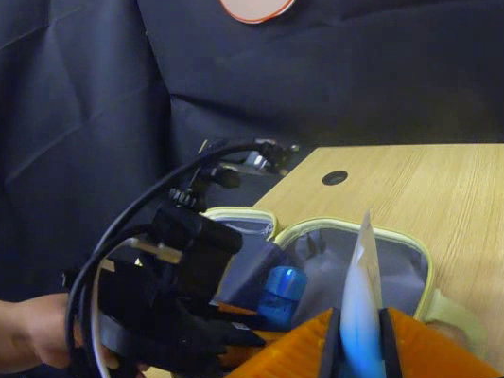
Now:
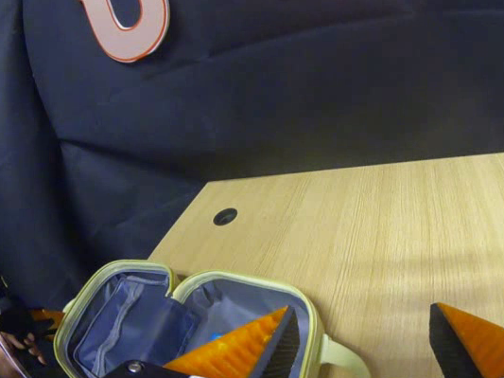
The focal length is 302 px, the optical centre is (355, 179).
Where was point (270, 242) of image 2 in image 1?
[381, 203]
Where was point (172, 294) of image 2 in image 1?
[274, 238]
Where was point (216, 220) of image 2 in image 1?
[325, 180]
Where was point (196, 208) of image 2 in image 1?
[305, 168]
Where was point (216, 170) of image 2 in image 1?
[327, 135]
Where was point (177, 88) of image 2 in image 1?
[304, 50]
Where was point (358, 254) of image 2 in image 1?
[473, 222]
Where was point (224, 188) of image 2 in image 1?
[334, 152]
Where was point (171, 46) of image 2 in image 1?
[301, 10]
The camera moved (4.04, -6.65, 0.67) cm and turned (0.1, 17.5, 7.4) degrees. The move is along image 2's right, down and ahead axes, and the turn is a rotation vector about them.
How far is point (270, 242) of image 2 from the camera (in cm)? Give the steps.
Match in image 1: (381, 203)
Lens distortion: too large to triangulate
Estimated depth ≈ 47.9 cm
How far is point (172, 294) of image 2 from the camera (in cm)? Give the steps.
Match in image 1: (274, 238)
Lens distortion: too large to triangulate
Estimated depth ≈ 33.8 cm
